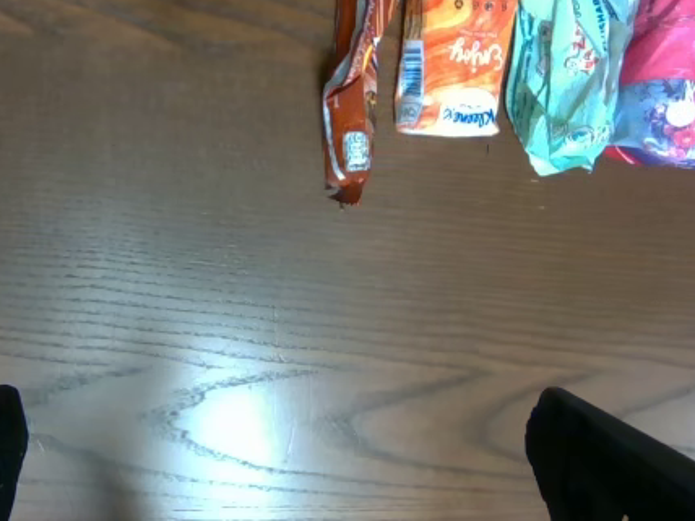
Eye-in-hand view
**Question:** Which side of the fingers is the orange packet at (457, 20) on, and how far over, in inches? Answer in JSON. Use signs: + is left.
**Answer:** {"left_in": -3.5}

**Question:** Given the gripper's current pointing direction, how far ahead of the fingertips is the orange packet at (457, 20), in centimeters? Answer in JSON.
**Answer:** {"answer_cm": 21.0}

